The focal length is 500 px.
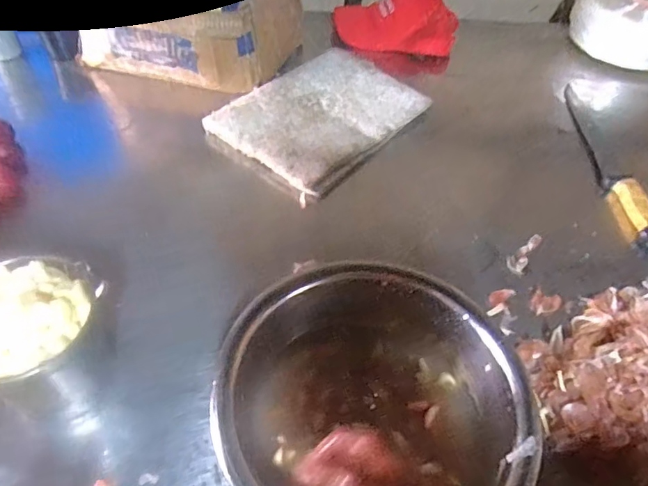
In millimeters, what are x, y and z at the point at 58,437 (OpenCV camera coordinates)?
(-273, 200, 506)

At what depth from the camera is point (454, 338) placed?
1.752 feet

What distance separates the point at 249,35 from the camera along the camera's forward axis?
0.838 m

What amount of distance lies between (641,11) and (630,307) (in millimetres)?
712

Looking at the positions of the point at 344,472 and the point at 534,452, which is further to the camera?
the point at 534,452

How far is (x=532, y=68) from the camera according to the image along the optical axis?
1.062 m

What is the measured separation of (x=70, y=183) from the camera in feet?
3.477

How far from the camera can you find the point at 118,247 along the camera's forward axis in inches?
26.53

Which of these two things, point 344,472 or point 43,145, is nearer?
point 344,472

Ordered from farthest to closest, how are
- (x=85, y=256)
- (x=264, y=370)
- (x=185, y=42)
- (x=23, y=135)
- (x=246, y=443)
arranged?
(x=23, y=135)
(x=185, y=42)
(x=85, y=256)
(x=264, y=370)
(x=246, y=443)

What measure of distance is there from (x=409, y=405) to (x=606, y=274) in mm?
370

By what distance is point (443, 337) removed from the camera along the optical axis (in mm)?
543

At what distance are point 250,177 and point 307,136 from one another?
0.376 ft

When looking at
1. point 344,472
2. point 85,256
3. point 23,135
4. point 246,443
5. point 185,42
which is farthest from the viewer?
point 23,135

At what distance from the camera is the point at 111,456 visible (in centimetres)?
50.5

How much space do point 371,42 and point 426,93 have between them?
20.4cm

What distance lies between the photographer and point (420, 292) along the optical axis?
1.790 feet

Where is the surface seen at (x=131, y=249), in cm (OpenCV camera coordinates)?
(-26.2, 0.9, 66.9)

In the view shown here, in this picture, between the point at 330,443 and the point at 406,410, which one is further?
the point at 406,410

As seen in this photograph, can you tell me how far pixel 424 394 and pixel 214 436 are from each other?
229mm

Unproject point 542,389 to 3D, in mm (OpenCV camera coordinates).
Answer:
(247, 166, 568)

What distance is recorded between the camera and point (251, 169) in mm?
803

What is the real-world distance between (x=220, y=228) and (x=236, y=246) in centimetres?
3.8
